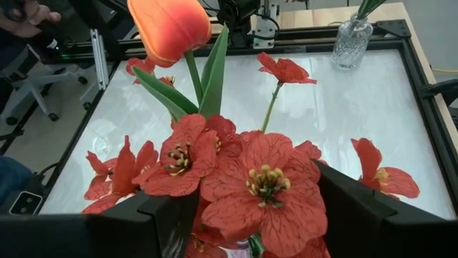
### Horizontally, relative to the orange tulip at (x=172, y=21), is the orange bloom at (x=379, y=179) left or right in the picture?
Right.

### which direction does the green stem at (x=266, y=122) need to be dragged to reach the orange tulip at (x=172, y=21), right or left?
Left.

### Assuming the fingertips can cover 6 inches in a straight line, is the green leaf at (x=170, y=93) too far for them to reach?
No.

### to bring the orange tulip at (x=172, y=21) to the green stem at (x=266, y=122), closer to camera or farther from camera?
Farther.

